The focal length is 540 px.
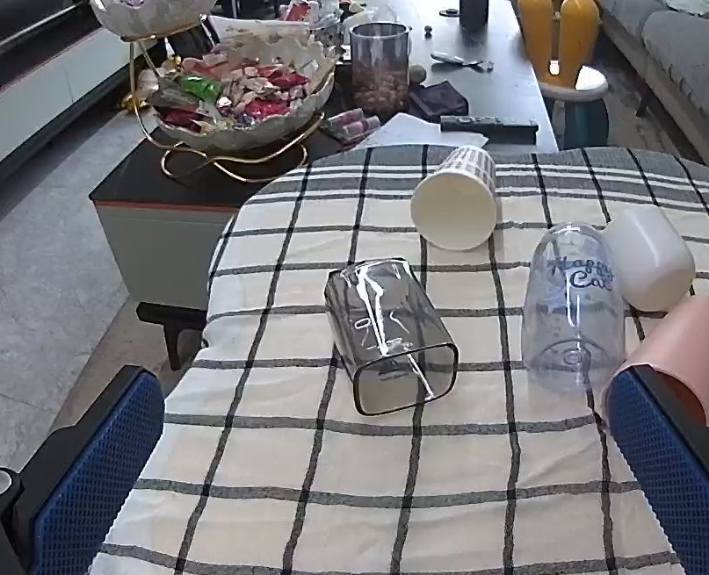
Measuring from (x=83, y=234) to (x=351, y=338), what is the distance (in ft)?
4.43

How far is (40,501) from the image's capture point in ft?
0.22

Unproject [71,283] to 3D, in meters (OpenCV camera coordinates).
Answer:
(-0.734, 0.008, 1.268)

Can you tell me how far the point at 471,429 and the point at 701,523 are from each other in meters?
0.28

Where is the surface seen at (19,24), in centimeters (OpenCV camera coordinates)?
(-139.7, -101.4, 170.2)

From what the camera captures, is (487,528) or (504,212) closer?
(487,528)

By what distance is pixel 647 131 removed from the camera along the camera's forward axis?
167.0 centimetres

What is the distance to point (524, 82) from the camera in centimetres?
99.6

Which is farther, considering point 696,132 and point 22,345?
point 696,132

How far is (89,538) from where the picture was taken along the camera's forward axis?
0.08 meters

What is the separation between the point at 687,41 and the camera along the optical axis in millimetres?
1236

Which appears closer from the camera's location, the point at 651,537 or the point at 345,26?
the point at 651,537

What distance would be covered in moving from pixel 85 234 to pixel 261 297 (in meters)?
1.21

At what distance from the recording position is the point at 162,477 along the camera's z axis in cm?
32.5

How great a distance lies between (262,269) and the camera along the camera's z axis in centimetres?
47.3

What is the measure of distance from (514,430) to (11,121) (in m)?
1.78

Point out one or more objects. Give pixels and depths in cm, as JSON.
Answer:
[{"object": "table", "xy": [393, 543], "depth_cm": 28.8}]

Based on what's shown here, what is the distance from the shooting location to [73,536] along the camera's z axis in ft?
0.23
